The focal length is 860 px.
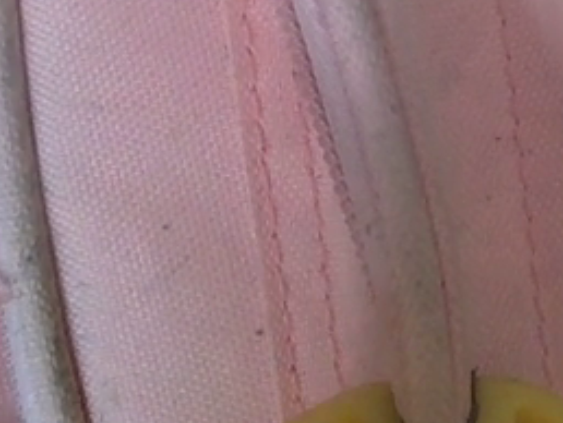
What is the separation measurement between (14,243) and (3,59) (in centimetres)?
2.1

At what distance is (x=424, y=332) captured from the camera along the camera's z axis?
8.1cm

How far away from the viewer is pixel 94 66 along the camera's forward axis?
0.100 meters

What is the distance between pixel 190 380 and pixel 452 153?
0.125 ft

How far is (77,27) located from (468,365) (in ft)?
0.186

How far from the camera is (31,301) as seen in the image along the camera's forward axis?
0.341 ft

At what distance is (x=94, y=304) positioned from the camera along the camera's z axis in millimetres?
102

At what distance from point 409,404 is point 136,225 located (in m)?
0.036

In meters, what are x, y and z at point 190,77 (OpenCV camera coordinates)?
(-0.010, -0.015, 0.097)

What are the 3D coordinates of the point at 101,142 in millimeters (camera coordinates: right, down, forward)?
(-20, -8, 100)

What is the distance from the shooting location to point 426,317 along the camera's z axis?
0.267 ft

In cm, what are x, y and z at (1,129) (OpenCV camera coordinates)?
(-3.2, -1.0, 10.5)

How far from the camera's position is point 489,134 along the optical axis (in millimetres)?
91

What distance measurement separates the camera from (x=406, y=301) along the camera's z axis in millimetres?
81

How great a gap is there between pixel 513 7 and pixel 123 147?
0.150 feet

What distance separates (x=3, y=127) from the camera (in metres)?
0.105

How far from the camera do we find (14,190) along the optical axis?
0.342 ft

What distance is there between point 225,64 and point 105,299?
0.096 feet
